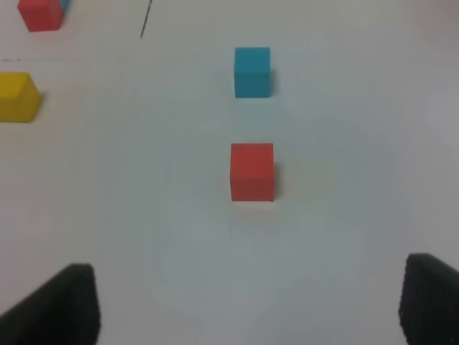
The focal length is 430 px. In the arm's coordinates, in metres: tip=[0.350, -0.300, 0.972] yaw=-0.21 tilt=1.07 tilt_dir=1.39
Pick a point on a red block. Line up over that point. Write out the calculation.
Red block: at (252, 170)
Going straight down, the gripper lands: below the image
Offset right in the image ≈ 0.006 m
Offset up in the image ≈ 0.177 m
Image right, in the arm's axes = (cos(yaw), sin(yaw)) = (cos(-0.21), sin(-0.21)) = (0.978, -0.208)
Image up, in the arm's axes = (-sin(yaw), cos(yaw)) = (0.208, 0.978)
Move = offset right × image right + offset up × image up = 0.006 × (0.978, -0.208) + 0.177 × (0.208, 0.978) = (0.043, 0.172) m
Target = tip + move = (0.350, -0.300) + (0.043, 0.172) = (0.393, -0.128) m
Distance to move = √(0.043² + 0.172²) = 0.177 m
Lined up before the move (within 0.02 m)? 0.177 ≥ 0.02, so no
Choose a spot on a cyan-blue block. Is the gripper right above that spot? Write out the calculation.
Cyan-blue block: at (252, 72)
Going straight down, the gripper lands: below the image
Offset right in the image ≈ 0.012 m
Offset up in the image ≈ 0.303 m
Image right, in the arm's axes = (cos(yaw), sin(yaw)) = (cos(-0.21), sin(-0.21)) = (0.978, -0.208)
Image up, in the arm's axes = (-sin(yaw), cos(yaw)) = (0.208, 0.978)
Move = offset right × image right + offset up × image up = 0.012 × (0.978, -0.208) + 0.303 × (0.208, 0.978) = (0.075, 0.294) m
Target = tip + move = (0.350, -0.300) + (0.075, 0.294) = (0.425, -0.006) m
Distance to move = √(0.075² + 0.294²) = 0.303 m
Lined up (within 0.02 m)? 0.303 ≥ 0.02, so no
